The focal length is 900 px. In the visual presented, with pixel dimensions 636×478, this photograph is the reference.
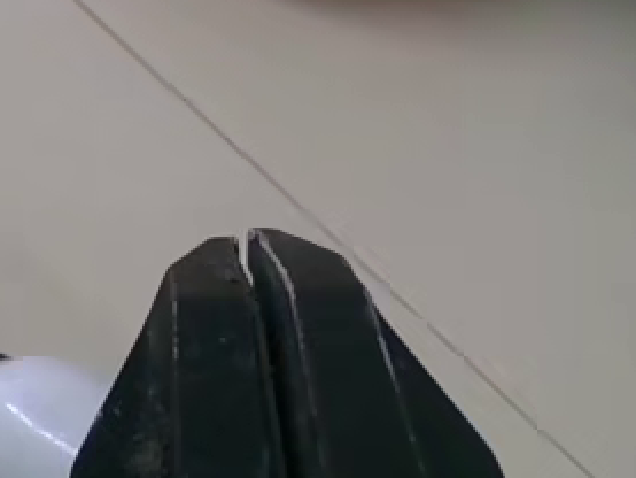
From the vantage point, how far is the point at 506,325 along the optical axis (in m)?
0.34

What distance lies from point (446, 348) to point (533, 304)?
0.04m

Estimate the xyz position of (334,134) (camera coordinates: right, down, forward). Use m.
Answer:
(0.006, -0.046, 0.400)

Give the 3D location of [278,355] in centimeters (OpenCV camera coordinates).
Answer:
(-0.3, 0.9, 7.3)

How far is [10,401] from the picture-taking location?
0.13 metres

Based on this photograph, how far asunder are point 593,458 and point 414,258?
9.3cm

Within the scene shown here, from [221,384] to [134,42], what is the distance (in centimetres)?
37.9

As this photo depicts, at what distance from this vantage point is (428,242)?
36.2 centimetres

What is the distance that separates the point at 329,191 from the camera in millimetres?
372

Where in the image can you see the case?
(21, 435)

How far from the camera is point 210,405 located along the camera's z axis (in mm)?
66

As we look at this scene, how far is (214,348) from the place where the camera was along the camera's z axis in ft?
0.23

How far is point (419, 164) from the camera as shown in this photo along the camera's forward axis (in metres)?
0.40

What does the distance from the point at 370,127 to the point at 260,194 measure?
2.80 inches

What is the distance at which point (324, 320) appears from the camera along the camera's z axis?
7.4cm
